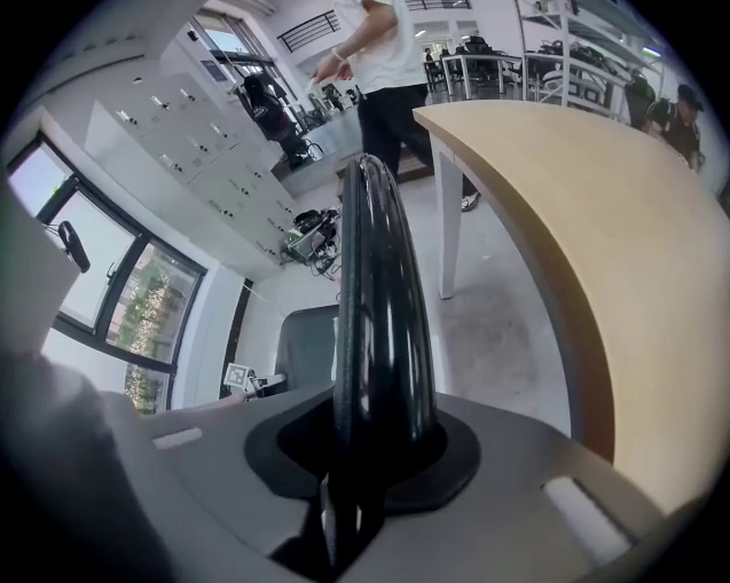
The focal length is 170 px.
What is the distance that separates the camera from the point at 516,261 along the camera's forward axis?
750mm

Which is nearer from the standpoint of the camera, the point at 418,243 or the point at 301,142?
the point at 418,243

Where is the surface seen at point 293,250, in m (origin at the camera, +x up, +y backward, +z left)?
(0.286, -1.138, 0.491)

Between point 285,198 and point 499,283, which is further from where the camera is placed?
point 285,198

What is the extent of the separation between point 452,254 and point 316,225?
98.3cm

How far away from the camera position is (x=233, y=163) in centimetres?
96.0

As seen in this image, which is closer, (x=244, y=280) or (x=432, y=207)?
(x=432, y=207)

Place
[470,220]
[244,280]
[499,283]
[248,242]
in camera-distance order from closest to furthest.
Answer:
1. [499,283]
2. [470,220]
3. [248,242]
4. [244,280]

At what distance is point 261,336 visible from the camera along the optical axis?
1.186 metres

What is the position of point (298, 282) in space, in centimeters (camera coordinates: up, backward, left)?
(7.0, -127.3, 50.5)

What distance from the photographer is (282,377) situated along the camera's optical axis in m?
0.482

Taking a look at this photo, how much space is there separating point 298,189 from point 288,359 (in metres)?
2.147

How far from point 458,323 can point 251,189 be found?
1714 mm

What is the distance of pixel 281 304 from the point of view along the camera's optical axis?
1.243 metres

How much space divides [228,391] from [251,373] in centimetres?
102.8

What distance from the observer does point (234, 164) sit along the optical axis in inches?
38.36

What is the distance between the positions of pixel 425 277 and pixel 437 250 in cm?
19.7

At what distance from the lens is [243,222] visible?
41.66 inches

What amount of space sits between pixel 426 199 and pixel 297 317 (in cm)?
120.5

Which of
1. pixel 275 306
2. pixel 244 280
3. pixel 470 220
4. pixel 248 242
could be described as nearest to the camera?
pixel 470 220

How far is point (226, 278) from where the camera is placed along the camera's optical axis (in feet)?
4.190

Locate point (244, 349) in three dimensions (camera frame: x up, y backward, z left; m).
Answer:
(-0.468, -1.200, 0.973)

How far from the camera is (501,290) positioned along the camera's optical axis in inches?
28.65
